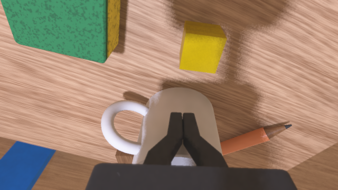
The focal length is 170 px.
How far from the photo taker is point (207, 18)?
0.13m

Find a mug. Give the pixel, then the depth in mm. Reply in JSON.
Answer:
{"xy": [160, 122], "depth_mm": 143}

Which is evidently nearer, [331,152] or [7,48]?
[7,48]

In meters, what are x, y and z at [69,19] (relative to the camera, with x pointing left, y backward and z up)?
(0.061, -0.104, 0.046)

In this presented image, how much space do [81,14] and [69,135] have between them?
0.632 ft

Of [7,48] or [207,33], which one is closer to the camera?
[207,33]

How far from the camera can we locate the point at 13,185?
1149 millimetres

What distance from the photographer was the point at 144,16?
0.439ft

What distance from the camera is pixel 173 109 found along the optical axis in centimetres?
15.1

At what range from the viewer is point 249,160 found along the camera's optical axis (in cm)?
25.3

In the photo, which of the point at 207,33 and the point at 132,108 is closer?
the point at 207,33

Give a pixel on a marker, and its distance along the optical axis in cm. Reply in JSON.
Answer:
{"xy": [251, 138], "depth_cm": 20.1}

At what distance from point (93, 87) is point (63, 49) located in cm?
6.9

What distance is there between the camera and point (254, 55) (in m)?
0.15

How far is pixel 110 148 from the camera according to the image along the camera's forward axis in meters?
0.25

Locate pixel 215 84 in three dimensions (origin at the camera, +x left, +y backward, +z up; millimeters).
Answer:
(-46, -171, 11)

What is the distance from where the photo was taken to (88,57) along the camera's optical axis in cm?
12.0

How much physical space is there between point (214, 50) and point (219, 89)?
65mm

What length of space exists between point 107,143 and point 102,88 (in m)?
0.10

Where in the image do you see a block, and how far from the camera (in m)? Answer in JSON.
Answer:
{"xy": [201, 47], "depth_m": 0.118}
